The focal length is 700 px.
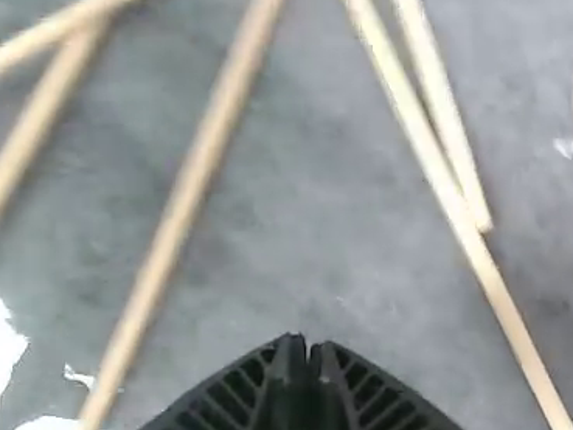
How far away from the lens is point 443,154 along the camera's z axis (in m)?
0.20

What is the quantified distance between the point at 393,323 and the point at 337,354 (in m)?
0.07

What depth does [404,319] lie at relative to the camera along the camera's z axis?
0.20 meters

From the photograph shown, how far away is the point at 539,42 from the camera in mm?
201

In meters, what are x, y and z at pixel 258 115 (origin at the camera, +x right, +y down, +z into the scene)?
(-0.008, -0.029, 0.210)

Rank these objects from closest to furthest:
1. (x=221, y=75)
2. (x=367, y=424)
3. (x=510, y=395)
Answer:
1. (x=367, y=424)
2. (x=510, y=395)
3. (x=221, y=75)

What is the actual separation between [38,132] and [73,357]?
0.219 feet

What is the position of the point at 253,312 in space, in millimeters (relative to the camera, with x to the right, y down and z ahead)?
(-9, 28, 204)

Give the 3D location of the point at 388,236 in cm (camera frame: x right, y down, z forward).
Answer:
(3.0, 0.6, 20.1)

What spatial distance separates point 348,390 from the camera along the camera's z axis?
0.11 m

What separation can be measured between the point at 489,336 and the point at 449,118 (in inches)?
2.53

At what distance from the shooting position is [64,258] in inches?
8.37

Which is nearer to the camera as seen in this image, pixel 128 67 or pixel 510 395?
pixel 510 395

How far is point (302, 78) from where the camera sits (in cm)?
20.9

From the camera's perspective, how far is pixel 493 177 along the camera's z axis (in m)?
0.20

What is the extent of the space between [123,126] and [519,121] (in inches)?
4.58

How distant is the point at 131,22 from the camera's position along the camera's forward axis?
0.22 m

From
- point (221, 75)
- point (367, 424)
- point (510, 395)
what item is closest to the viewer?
point (367, 424)

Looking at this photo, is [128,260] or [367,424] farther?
[128,260]

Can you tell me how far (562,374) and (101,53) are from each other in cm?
16.4

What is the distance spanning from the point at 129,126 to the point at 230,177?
1.32 inches

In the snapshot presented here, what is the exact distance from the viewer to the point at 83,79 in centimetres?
21.7

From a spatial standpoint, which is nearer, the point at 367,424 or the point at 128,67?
the point at 367,424
